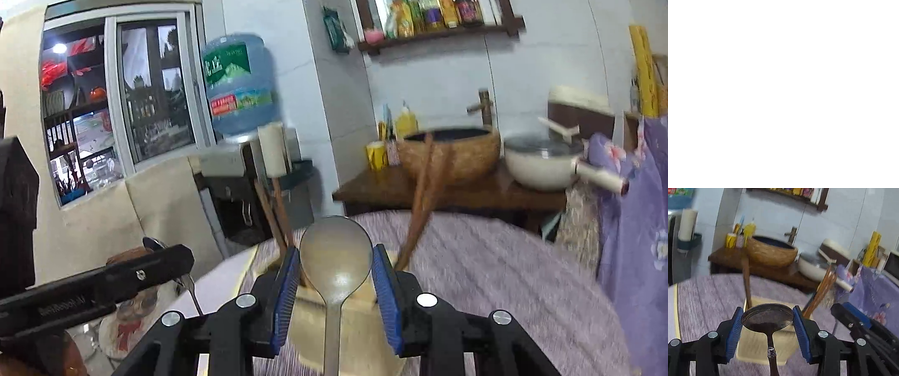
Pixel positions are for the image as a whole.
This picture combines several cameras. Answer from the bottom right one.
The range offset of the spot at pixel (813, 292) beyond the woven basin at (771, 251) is 15 cm.
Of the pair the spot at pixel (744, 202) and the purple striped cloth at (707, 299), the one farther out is the spot at pixel (744, 202).
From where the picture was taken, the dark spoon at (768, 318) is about 11 cm away.
